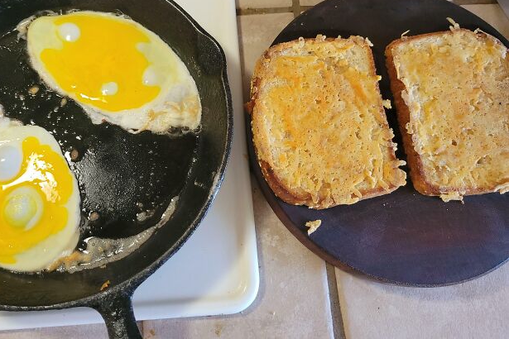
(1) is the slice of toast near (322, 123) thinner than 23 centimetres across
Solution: yep
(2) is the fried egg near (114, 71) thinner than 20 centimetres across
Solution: yep
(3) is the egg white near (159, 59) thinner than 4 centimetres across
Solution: nope
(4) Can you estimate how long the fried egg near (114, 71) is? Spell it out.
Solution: fifteen centimetres
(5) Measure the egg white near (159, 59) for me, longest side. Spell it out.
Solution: fifteen centimetres
